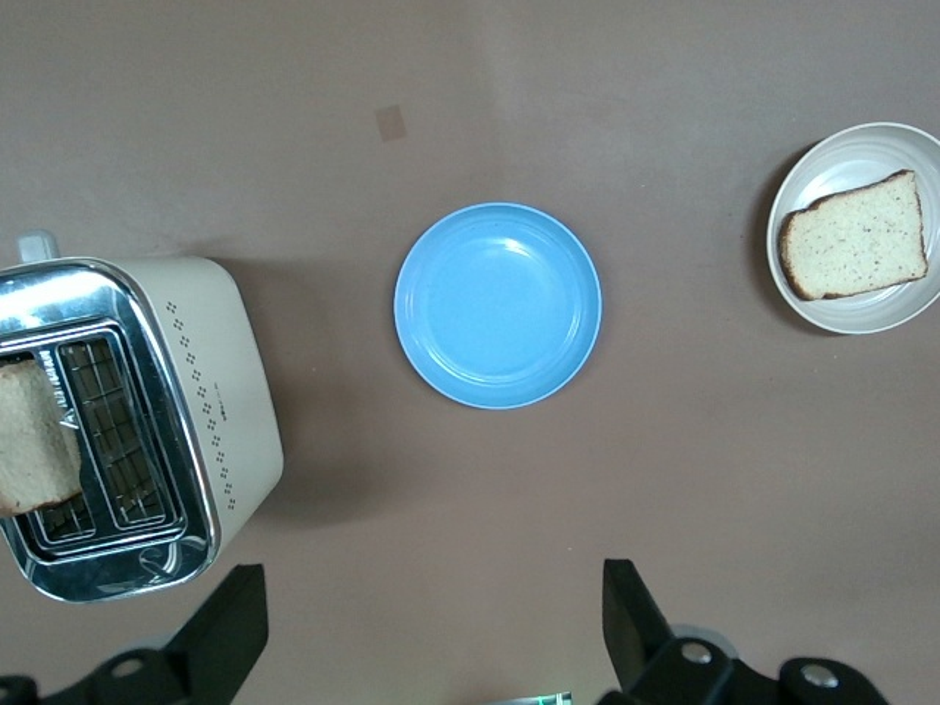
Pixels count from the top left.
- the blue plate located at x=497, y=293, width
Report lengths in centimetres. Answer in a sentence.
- Width-wise, the blue plate located at x=497, y=293 comes in at 20.0 centimetres.
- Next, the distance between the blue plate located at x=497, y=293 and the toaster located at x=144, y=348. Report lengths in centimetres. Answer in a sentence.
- The segment joining the blue plate located at x=497, y=293 and the toaster located at x=144, y=348 has a length of 30.8 centimetres.
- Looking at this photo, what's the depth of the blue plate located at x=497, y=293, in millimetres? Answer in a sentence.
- From the viewpoint of this photo, the blue plate located at x=497, y=293 is 560 millimetres away.
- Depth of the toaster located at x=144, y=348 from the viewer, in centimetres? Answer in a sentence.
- Measured from the camera, the toaster located at x=144, y=348 is 38.7 centimetres away.
